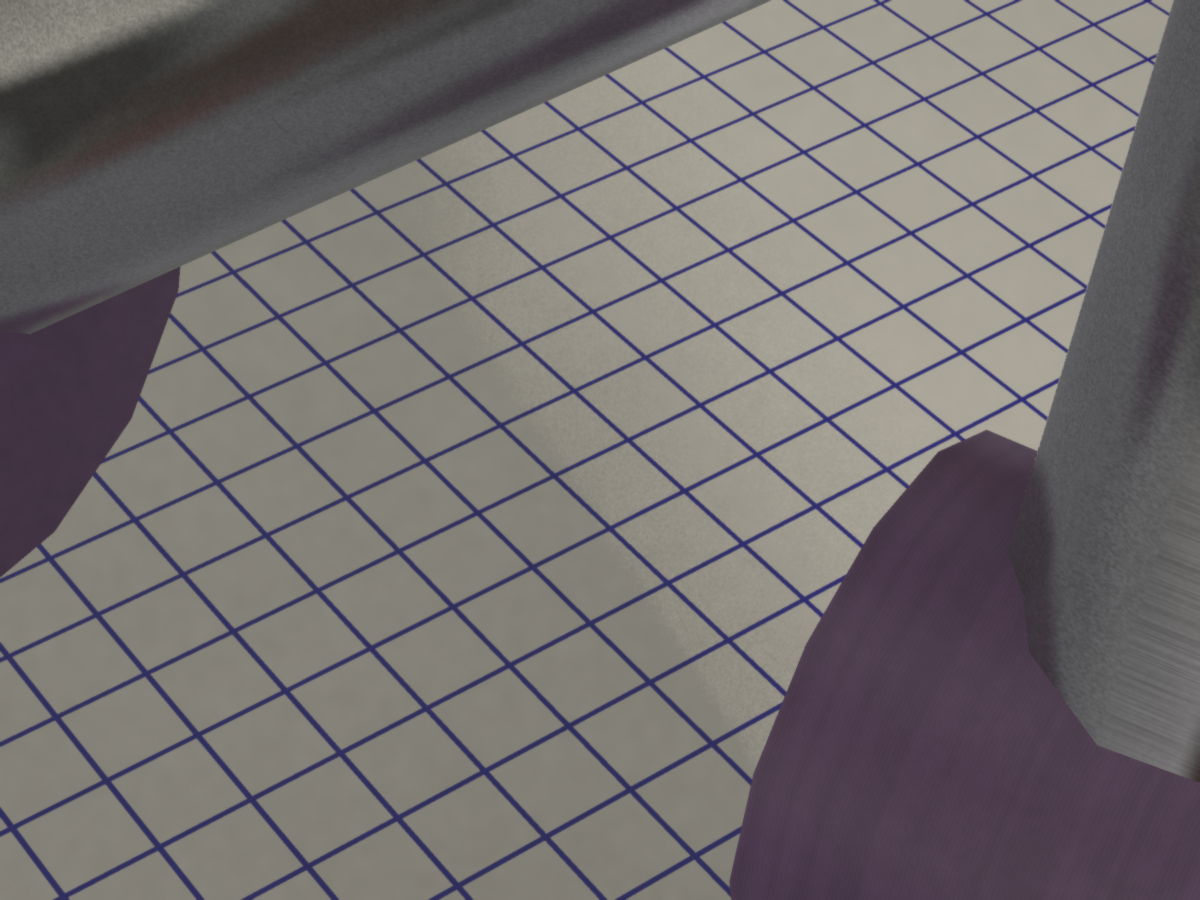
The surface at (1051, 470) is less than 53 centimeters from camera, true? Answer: yes
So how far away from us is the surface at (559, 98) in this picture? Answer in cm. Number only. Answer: 85.8
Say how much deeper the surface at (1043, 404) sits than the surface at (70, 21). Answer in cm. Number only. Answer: 43.3
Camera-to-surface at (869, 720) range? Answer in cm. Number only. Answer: 37.4
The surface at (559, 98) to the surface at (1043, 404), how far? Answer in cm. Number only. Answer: 19.7
